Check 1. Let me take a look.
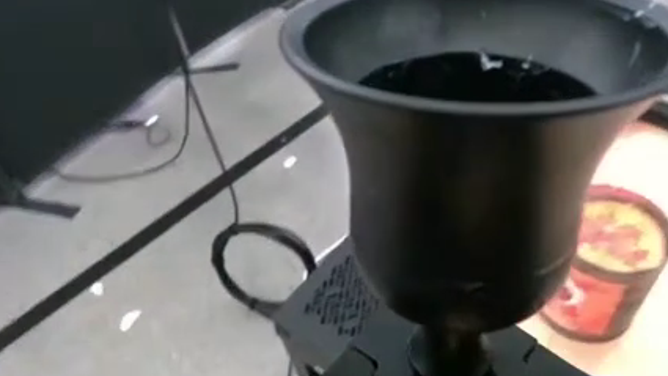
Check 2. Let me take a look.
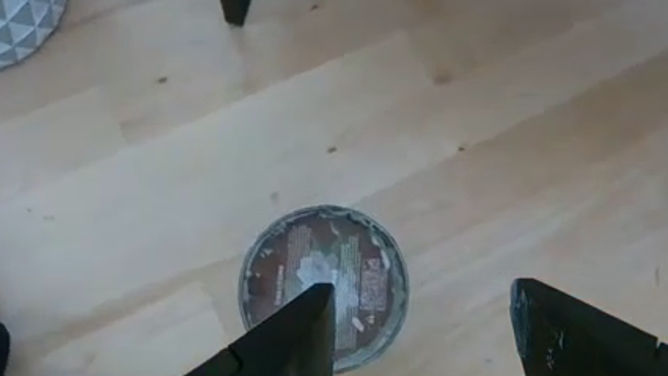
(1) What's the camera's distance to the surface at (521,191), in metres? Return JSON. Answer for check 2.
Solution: {"value_m": 0.33}
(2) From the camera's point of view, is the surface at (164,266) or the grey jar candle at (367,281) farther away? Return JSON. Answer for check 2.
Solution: {"value": "surface at (164,266)"}
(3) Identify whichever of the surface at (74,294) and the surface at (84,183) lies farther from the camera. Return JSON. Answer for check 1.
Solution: {"value": "surface at (84,183)"}
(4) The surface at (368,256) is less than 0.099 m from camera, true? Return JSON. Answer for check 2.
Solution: {"value": false}
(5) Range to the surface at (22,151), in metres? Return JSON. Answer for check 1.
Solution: {"value_m": 1.87}
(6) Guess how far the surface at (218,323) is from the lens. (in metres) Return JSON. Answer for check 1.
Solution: {"value_m": 1.40}
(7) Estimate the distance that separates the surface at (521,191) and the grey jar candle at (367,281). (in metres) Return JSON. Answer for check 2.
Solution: {"value_m": 0.15}
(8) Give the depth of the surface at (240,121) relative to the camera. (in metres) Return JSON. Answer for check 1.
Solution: {"value_m": 2.06}
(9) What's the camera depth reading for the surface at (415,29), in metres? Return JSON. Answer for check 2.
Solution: {"value_m": 0.35}
